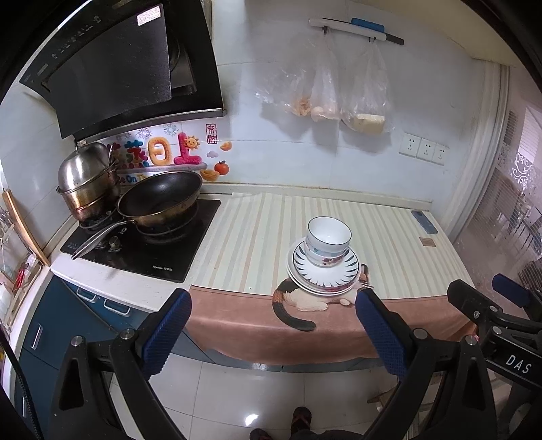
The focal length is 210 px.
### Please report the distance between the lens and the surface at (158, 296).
48.1 cm

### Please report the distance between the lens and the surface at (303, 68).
48.4 cm

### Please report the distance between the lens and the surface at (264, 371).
98.9 cm

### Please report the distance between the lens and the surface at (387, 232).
70.9 cm

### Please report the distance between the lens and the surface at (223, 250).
62.5 cm

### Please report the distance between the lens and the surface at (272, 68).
54.6 cm

